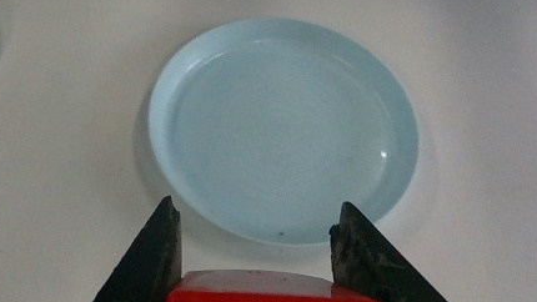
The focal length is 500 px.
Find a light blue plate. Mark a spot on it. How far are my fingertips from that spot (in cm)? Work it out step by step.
Where the fingertips would meet: pixel (256, 216), depth ≈ 10.1 cm
Light blue plate: pixel (280, 122), depth ≈ 36.0 cm
Forward = object depth − fingertip depth = 36.0 − 10.1 = 25.9 cm
Right of the fingertips ≈ 4.0 cm
Down from the fingertips ≈ -0.8 cm
Distance = √(forward² + right² + down²) = √(25.9² + 4.0² + (-0.8)²) = 26.2 cm
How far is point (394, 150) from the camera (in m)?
0.348
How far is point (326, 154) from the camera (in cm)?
34.7
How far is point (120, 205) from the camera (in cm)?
32.1
